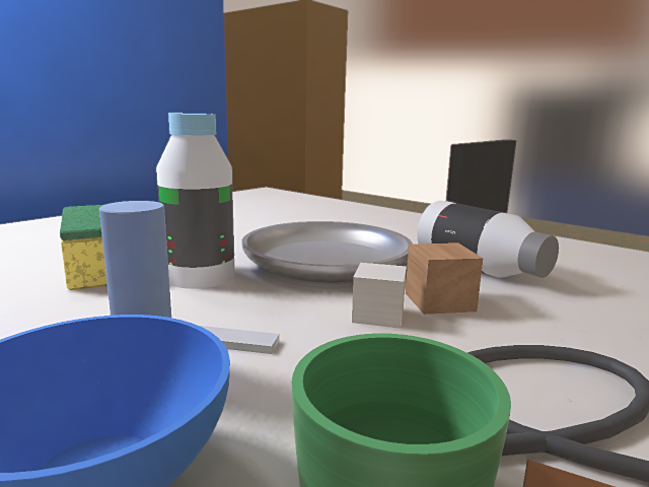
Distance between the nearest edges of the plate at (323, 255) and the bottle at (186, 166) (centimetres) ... 0.9
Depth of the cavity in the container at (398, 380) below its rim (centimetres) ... 3.1
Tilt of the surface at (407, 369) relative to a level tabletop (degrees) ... 86
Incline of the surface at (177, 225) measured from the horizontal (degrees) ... 90
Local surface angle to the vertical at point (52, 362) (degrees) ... 21
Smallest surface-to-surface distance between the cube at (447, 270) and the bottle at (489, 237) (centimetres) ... 3.2
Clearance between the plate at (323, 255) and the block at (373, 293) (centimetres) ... 2.3
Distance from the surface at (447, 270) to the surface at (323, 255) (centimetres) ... 13.2
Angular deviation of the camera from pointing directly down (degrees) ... 75
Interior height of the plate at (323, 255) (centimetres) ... 1.5
